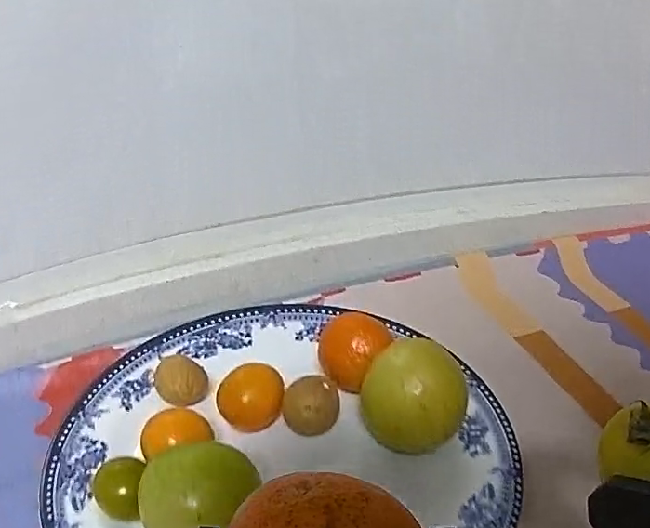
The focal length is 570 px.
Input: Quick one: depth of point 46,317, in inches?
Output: 11.7 inches
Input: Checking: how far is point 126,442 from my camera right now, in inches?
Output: 10.1 inches
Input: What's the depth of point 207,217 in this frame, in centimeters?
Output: 32.9 centimeters
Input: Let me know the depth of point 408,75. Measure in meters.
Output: 0.332 meters
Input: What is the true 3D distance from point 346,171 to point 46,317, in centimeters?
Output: 19.6 centimeters
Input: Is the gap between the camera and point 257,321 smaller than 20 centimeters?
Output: no
